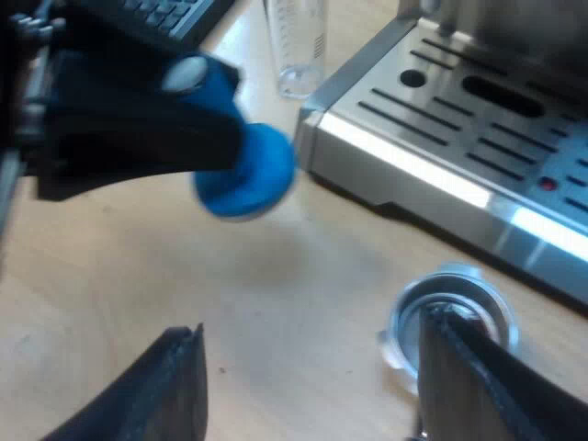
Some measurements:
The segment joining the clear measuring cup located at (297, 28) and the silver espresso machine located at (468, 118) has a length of 0.14 m.
